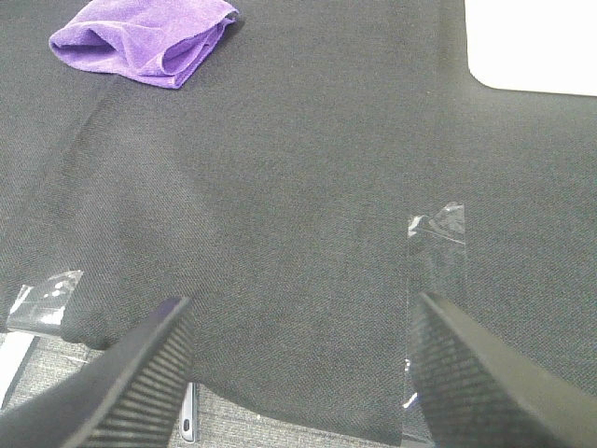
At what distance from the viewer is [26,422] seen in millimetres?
67

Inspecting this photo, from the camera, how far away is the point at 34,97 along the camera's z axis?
1.567 feet

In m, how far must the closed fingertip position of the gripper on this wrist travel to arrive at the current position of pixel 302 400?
0.207

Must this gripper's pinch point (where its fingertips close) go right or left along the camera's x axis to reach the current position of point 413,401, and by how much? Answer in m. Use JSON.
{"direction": "right", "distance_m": 0.073}

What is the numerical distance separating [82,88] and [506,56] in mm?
433

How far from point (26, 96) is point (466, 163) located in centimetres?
43.5

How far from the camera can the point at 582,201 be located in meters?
0.379

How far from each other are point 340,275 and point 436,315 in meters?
0.251

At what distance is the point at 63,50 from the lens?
0.502m

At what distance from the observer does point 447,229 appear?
370mm

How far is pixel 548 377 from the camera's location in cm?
7.9

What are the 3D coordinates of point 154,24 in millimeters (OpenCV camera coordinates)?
(-157, -199, 512)

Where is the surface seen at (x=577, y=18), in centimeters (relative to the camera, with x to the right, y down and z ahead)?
(29.9, -20.3, 50.4)

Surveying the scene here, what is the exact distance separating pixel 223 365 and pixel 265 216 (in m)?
0.123

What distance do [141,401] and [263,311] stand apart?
258 millimetres

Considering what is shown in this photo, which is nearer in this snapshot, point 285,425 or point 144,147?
point 285,425

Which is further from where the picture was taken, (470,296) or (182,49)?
(182,49)

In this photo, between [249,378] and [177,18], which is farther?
[177,18]

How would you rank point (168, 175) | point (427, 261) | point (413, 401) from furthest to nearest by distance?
1. point (168, 175)
2. point (427, 261)
3. point (413, 401)

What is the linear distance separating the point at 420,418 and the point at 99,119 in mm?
382

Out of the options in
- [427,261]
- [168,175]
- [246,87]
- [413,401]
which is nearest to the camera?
[413,401]

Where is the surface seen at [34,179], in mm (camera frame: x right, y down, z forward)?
(-234, -25, 418)

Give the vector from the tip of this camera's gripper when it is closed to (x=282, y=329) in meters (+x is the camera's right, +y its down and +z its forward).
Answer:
(-0.012, 0.055, 0.211)

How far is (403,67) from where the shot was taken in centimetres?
47.8

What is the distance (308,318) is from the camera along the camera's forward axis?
335 millimetres

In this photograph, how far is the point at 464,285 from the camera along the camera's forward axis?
34.4 cm

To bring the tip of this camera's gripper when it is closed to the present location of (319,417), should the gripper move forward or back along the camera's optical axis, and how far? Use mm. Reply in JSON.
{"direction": "forward", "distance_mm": 179}
